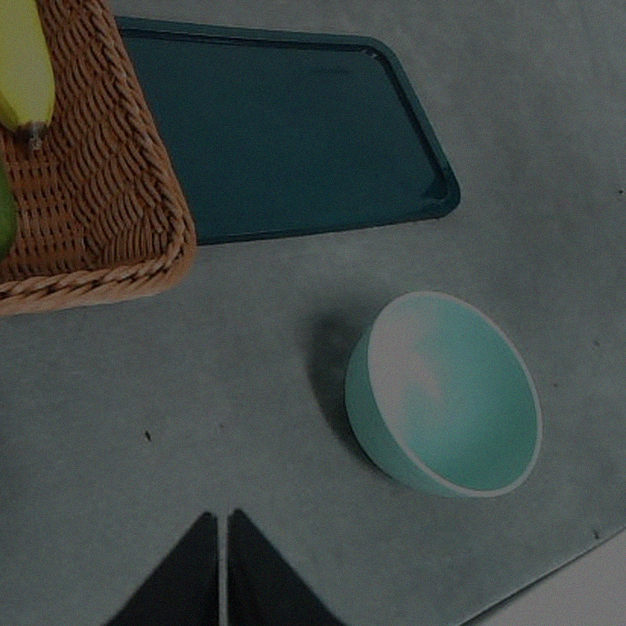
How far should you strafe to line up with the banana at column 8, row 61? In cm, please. Left: 10.8 centimetres
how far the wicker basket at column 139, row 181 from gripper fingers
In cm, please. Approx. 25.7 centimetres
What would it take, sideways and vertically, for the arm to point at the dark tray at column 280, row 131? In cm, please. Right: 3.8 centimetres; up: 5.6 centimetres
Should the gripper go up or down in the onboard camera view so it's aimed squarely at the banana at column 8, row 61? Up
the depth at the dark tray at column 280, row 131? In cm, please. Approx. 48.0 centimetres
